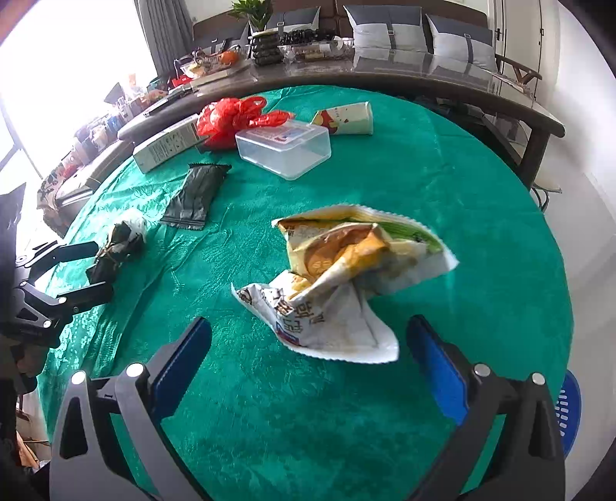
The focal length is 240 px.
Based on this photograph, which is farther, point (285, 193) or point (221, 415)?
point (285, 193)

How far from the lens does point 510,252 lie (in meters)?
0.131

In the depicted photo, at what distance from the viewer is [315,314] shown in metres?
0.096

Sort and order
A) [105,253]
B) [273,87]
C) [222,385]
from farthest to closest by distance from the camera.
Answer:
[273,87]
[105,253]
[222,385]

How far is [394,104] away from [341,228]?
0.334 metres

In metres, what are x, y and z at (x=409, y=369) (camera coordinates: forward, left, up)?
(0.103, -0.053, -0.059)

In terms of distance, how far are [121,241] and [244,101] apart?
7.13 inches

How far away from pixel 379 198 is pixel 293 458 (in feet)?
0.598

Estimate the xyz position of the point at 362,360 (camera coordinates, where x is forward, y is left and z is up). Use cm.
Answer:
(8.7, -2.2, -4.2)

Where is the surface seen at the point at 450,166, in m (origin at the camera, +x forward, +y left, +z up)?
(0.195, -0.144, 0.090)

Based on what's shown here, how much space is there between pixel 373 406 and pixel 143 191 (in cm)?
33.1

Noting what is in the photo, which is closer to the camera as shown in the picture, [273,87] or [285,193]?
[285,193]

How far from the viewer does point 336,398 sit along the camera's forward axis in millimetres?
101

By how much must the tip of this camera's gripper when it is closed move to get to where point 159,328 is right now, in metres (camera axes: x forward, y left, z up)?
(0.004, 0.102, -0.013)

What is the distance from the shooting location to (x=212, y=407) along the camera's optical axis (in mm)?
102

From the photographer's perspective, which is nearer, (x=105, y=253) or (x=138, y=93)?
(x=105, y=253)

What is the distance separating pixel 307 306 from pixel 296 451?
7.5cm

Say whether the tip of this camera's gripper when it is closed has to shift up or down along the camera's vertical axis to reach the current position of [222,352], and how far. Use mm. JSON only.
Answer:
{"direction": "down", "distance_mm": 19}

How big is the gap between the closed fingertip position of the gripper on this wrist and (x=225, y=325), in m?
0.050

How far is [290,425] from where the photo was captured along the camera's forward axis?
0.094 metres

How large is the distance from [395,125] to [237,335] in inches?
11.42

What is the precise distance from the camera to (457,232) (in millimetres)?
149

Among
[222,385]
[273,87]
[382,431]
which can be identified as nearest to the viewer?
[382,431]

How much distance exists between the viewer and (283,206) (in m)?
0.185

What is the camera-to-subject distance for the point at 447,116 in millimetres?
632

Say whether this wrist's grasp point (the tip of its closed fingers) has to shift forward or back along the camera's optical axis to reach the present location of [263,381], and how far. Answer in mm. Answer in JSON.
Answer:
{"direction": "back", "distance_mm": 19}

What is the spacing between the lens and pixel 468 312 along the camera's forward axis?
4.51 inches
